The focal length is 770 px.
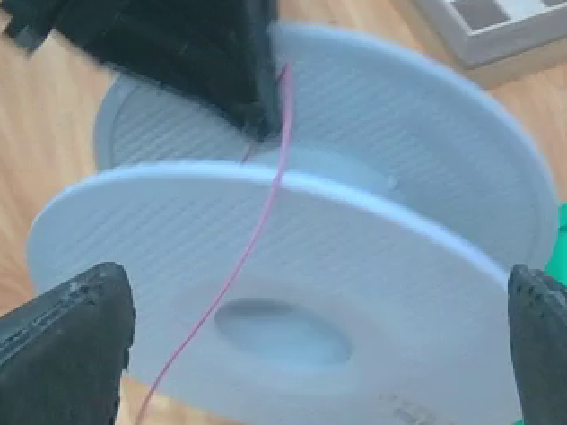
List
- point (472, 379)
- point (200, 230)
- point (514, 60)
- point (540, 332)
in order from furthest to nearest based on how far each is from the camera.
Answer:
point (514, 60) > point (472, 379) > point (200, 230) > point (540, 332)

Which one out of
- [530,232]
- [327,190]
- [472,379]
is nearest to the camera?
[327,190]

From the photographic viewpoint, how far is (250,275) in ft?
0.82

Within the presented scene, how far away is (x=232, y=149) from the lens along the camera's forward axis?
0.30m

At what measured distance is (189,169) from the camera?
220 millimetres

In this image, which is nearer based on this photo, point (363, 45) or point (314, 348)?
point (363, 45)

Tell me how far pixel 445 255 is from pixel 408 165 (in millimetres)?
73

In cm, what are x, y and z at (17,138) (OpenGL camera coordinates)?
(-16.1, 4.5, -48.4)

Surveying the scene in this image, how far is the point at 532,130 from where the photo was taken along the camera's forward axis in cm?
48.5

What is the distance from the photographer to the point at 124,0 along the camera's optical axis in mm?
224

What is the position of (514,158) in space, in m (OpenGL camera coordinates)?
(0.083, 0.019, -0.269)

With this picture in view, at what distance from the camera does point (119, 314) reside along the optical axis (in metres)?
0.14

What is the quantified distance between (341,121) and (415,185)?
4.1 centimetres

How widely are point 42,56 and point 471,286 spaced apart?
0.38m

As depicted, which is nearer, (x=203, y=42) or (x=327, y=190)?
(x=327, y=190)

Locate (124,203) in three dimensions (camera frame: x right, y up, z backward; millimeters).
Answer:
(-47, 3, -236)

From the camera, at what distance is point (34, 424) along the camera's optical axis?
0.10m

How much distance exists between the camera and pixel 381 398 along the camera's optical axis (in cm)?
30.8

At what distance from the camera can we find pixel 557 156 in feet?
1.56

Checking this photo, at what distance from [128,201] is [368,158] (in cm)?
9.7

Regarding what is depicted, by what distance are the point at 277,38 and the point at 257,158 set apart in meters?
0.06

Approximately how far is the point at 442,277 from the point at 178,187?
82mm

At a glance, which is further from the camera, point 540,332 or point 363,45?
point 363,45
